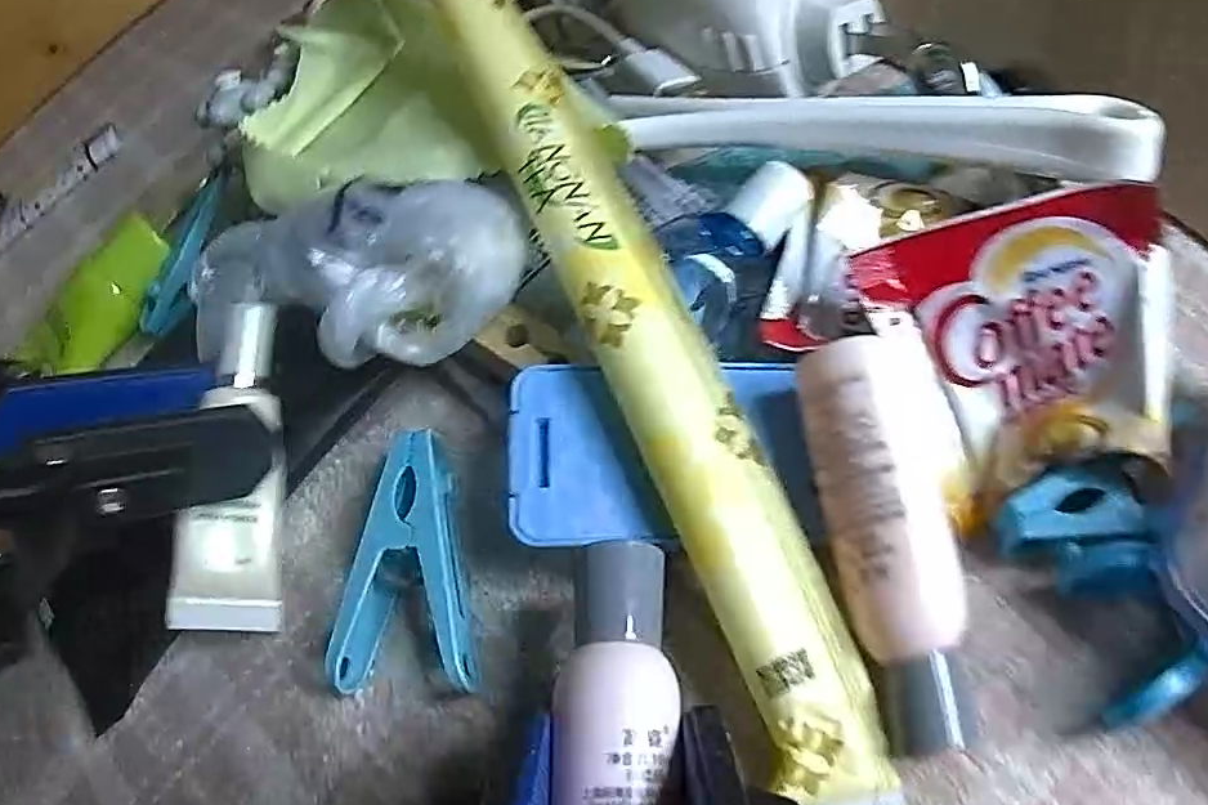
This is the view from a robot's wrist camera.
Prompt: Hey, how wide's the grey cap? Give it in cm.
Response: 1.4 cm

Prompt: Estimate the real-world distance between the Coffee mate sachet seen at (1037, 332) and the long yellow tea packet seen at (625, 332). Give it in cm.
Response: 7.7 cm

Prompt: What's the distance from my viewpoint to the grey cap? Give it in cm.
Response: 12.2 cm

